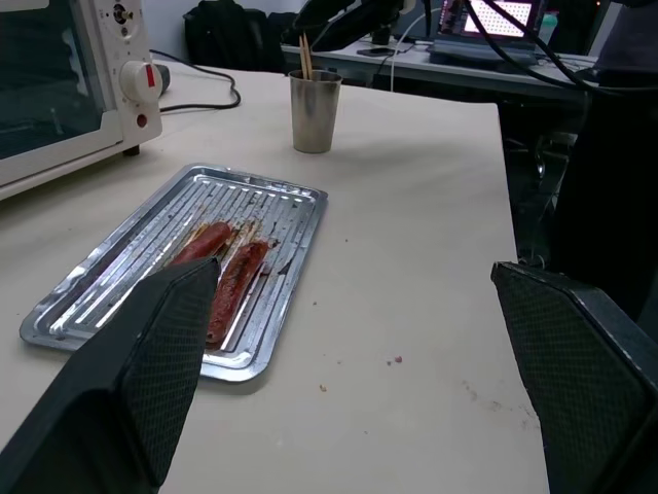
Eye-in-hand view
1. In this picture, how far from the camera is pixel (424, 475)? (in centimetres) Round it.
18
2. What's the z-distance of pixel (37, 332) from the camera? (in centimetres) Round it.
22
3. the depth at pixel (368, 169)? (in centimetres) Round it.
46
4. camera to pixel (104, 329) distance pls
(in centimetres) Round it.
6
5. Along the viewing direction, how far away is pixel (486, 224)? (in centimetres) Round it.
37
